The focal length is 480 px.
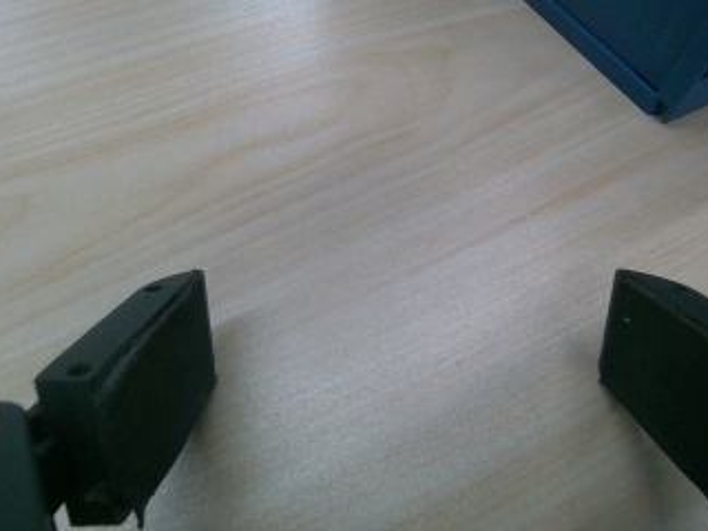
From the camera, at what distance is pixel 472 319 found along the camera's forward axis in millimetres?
112

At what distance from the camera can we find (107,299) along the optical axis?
11.5 centimetres

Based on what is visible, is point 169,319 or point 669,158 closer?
point 169,319

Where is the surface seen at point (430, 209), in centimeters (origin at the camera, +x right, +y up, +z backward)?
(2.0, 1.5, -12.7)

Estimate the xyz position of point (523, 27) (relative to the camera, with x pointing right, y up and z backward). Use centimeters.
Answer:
(5.8, 8.1, -16.3)

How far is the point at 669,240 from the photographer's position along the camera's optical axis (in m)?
0.12

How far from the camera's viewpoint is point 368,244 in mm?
122

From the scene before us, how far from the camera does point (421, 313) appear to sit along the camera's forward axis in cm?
11.3

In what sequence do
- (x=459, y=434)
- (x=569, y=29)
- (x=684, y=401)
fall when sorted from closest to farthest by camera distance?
(x=684, y=401) < (x=459, y=434) < (x=569, y=29)

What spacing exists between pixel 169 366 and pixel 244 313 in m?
0.04

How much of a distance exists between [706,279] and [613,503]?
0.06 m

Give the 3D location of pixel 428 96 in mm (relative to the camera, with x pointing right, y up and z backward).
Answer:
(23, 52, -147)

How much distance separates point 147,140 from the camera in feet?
0.46

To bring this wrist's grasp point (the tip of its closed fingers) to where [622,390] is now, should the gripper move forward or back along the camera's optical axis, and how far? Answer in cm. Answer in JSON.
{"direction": "back", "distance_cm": 2.6}

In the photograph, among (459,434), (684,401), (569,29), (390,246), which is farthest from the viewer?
(569,29)

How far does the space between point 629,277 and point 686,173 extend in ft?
0.23

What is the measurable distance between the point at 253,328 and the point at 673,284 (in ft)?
0.28

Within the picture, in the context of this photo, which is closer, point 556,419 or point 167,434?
point 167,434

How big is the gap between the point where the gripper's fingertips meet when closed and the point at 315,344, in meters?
0.02

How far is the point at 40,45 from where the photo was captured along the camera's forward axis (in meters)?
0.16

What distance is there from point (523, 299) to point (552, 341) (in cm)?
1.2

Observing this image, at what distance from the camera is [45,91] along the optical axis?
0.15m

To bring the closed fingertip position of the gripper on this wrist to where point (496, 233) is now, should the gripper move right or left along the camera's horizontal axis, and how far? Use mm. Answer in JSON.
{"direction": "right", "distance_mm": 26}

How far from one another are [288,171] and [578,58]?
0.10 metres

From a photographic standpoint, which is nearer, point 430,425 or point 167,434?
point 167,434

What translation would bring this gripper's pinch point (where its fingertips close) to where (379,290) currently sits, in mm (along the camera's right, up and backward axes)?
(-5, 1, -2)

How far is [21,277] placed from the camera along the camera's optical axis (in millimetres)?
118
